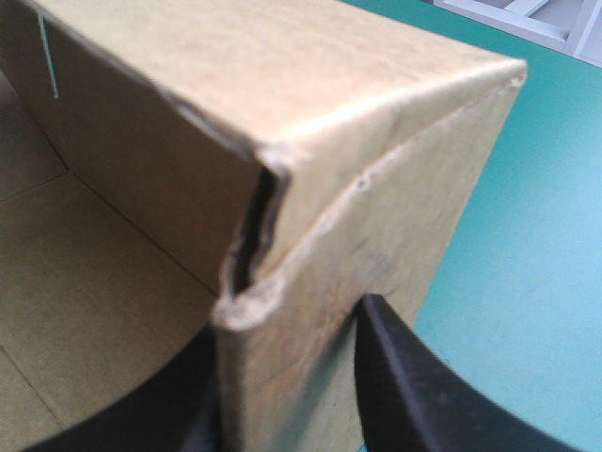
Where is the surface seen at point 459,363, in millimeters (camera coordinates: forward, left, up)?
(243, -83, -83)

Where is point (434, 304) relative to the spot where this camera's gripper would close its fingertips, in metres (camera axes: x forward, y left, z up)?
(0.144, -0.075, -0.025)

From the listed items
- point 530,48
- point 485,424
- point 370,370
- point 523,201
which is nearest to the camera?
point 485,424

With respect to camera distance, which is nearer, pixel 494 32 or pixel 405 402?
pixel 405 402

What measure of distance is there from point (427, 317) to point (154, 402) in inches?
8.39

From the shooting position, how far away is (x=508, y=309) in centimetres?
26.3

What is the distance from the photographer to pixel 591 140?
355 millimetres

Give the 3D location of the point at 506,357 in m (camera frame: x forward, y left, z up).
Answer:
(0.244, -0.108, -0.080)

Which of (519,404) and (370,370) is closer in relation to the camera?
(370,370)

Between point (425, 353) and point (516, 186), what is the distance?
10.69 inches

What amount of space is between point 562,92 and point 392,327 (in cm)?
38.0

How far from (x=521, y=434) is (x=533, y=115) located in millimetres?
366

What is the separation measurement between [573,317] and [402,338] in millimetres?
211

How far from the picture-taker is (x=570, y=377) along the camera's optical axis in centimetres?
23.6

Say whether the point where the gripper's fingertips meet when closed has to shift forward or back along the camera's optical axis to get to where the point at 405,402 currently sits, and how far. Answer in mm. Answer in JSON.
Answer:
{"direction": "back", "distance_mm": 48}

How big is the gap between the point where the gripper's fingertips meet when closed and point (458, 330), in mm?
161

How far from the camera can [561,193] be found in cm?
32.0

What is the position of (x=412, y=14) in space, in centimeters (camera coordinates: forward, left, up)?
(50.1, -12.0, 20.3)

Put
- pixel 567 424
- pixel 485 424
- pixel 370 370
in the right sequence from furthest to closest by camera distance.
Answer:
pixel 567 424 → pixel 370 370 → pixel 485 424

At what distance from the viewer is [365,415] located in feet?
0.350

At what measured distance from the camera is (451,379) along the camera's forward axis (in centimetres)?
8.1

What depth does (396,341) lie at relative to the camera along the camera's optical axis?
0.307ft

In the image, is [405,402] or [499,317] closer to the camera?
[405,402]

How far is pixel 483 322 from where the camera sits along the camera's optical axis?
0.846 feet

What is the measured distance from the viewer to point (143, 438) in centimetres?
6.1

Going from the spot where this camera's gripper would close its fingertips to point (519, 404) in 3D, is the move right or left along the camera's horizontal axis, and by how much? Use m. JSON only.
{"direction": "right", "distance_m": 0.106}

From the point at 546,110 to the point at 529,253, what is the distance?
15.3cm
